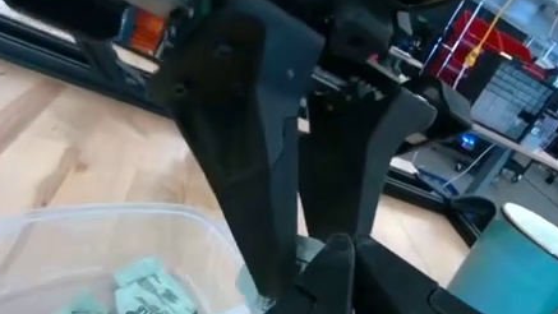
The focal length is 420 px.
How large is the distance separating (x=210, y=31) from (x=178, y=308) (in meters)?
0.199

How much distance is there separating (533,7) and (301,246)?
542.4 centimetres

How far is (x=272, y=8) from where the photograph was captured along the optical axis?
117 millimetres

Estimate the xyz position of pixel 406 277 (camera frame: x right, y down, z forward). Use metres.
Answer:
(0.024, 0.023, 0.075)

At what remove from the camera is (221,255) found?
32.4cm

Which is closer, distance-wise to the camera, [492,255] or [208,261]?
[208,261]

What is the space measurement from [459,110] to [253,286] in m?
0.122

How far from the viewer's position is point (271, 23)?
11.7cm

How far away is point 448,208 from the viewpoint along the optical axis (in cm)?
61.0

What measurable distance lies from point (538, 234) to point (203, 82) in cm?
33.1

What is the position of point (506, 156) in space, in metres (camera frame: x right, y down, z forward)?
(1.562, -0.006, 2.723)

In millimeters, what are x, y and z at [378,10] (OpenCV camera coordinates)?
(38, -54, 155)

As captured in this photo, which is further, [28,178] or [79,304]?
[28,178]

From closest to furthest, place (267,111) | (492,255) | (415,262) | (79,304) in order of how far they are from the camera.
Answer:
(267,111) < (79,304) < (492,255) < (415,262)

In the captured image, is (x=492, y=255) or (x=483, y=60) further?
(x=483, y=60)

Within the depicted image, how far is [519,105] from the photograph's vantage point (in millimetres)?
2299

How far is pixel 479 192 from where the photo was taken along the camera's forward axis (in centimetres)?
282.3

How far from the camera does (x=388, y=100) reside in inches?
5.99

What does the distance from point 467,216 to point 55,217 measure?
53.7cm

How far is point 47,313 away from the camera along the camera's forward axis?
22.7 cm

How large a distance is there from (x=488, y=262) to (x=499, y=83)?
7.149 ft

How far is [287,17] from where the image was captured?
0.121m

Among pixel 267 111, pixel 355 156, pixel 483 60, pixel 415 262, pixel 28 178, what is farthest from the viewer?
pixel 483 60
